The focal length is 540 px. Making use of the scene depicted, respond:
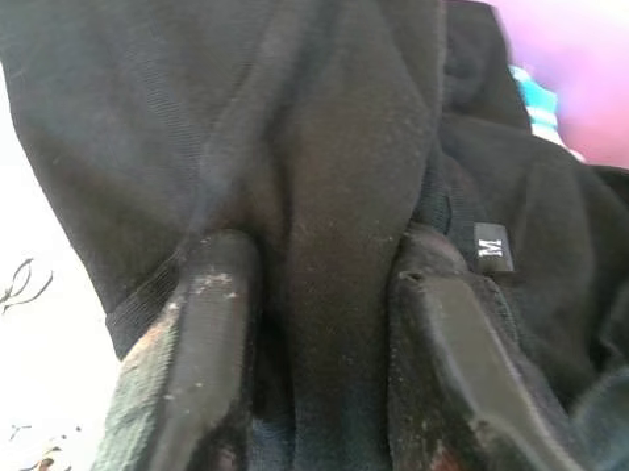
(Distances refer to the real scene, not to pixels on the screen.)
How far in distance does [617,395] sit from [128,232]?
10.2 centimetres

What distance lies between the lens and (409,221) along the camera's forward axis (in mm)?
96

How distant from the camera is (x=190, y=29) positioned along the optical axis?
0.342ft

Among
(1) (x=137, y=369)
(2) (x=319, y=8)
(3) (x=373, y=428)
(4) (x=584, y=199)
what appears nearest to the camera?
(1) (x=137, y=369)

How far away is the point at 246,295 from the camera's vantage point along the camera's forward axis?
7.6cm

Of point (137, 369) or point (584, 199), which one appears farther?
point (584, 199)

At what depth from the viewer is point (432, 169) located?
103mm

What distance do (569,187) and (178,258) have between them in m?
0.094

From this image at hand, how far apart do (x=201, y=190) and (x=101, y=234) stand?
0.026m

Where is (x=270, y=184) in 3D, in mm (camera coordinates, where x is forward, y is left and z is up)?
(95, 8, 9)

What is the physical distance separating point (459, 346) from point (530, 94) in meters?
0.158

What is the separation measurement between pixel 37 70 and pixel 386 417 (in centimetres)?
9.9

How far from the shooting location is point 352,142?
9.5 centimetres

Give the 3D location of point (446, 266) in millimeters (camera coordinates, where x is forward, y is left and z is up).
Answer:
(84, -20, -5)

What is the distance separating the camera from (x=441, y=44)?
4.42 inches

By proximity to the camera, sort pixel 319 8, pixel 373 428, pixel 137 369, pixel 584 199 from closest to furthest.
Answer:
pixel 137 369 < pixel 373 428 < pixel 319 8 < pixel 584 199

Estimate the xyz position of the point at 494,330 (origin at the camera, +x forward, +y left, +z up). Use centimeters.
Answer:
(6.7, -2.2, -1.2)

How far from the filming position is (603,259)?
0.129 meters

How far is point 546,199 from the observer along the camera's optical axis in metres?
0.126

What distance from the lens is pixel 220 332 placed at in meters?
0.065

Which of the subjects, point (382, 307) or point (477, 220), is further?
point (477, 220)

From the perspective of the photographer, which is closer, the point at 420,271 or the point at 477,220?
the point at 420,271

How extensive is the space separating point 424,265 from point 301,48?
4.9 centimetres
